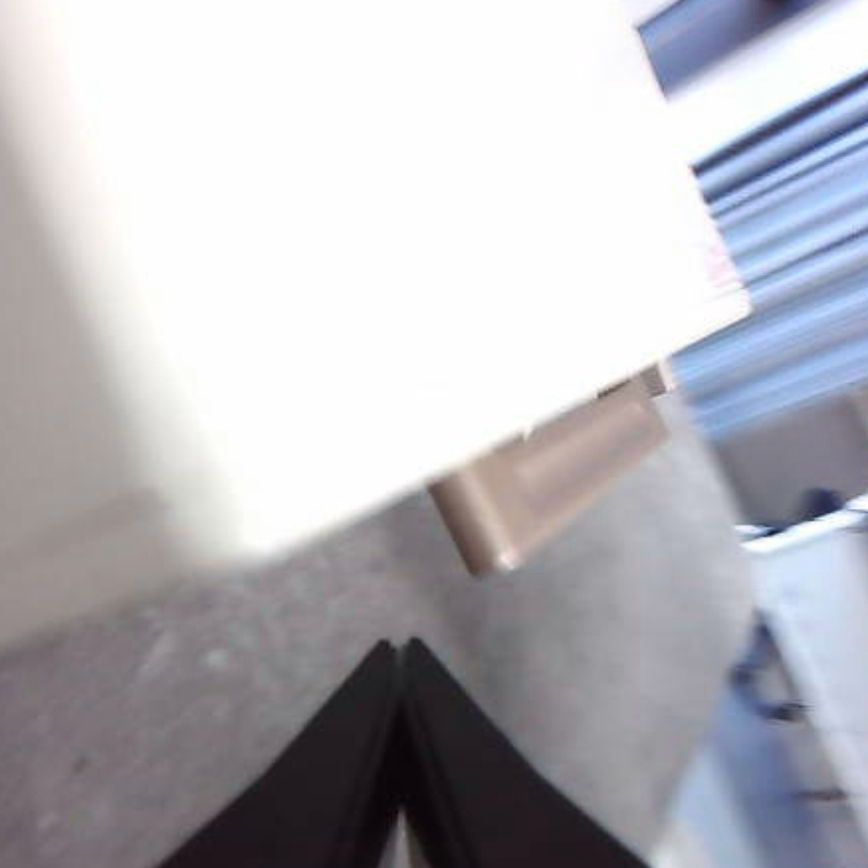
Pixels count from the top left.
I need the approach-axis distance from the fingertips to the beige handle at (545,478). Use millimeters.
90 mm
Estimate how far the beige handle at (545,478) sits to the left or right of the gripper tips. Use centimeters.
Right by 3 cm
